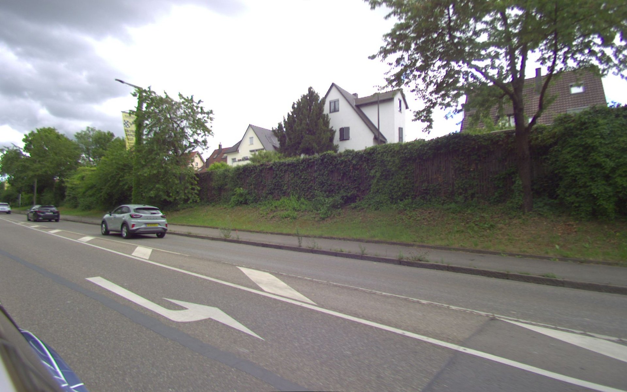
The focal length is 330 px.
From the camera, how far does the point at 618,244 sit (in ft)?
29.1

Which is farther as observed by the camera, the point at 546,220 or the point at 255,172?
the point at 255,172

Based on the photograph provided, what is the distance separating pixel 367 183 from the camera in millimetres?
17225

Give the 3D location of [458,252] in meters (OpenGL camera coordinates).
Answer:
(4.75, -1.76, -10.32)

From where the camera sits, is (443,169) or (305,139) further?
(305,139)

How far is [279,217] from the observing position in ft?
61.4

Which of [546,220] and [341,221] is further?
[341,221]

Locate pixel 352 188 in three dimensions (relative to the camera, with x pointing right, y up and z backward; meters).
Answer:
(2.39, 0.34, -17.72)

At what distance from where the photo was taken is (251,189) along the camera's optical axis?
916 inches

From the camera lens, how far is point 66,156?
173 feet

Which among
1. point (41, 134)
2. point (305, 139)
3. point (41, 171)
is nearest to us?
point (305, 139)

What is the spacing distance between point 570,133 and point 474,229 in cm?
426

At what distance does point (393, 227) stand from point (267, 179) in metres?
10.8

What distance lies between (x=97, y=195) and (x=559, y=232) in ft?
127

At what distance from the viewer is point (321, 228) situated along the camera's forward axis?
624 inches

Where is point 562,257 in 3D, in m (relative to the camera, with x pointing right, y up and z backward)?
(6.79, -1.63, -8.72)

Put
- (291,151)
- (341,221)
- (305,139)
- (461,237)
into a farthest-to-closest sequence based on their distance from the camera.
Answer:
(291,151), (305,139), (341,221), (461,237)

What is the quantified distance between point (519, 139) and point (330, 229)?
27.2 feet

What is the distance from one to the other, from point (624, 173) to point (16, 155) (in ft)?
272

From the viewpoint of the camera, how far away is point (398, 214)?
48.6 feet

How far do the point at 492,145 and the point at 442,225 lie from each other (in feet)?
12.7

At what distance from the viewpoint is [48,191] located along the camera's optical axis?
54.0 metres

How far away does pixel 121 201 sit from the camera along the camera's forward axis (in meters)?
35.5
